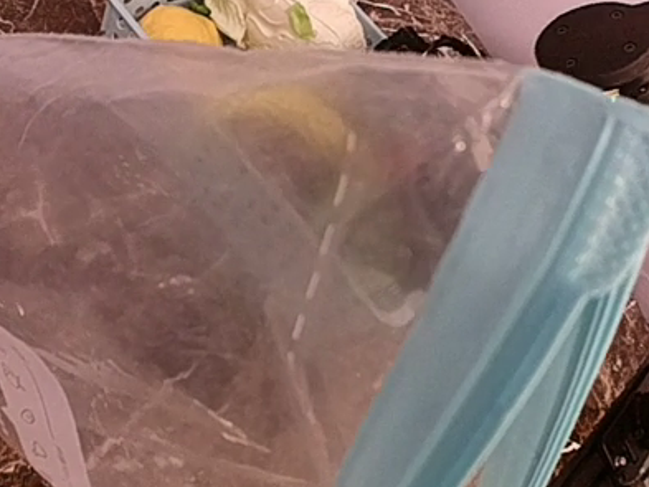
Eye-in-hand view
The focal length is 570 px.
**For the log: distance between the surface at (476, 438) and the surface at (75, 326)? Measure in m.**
0.135 metres

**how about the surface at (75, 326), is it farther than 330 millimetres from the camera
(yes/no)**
No

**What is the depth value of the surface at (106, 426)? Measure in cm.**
15.2 centimetres

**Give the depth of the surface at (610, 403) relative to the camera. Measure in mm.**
552 millimetres

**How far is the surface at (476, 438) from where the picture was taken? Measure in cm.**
5.2 centimetres

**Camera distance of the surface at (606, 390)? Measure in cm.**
56.0 centimetres

